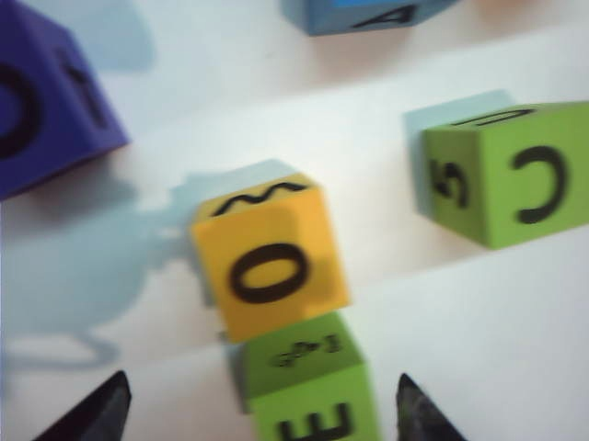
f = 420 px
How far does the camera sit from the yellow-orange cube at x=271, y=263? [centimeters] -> 15.7 cm.
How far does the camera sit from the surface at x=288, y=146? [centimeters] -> 19.8 cm.
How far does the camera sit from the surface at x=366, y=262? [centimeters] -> 21.8 cm.
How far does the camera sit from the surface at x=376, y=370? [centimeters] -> 23.5 cm.
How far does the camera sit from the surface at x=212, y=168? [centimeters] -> 19.4 cm.
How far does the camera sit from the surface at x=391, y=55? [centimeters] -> 19.5 cm.
